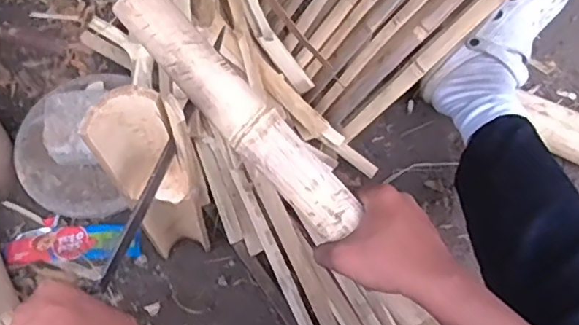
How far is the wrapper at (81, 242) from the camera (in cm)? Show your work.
Edges: (3, 248), (140, 244)
Real size ≈ 21.4 cm
Size in the image = √((140 − 3)² + (248 − 244)²) = 137 px
Focal length ≈ 570 px
Depth = focal length × real size ÷ size in the image = 570 × 21.4 ÷ 137 = 89.0 cm
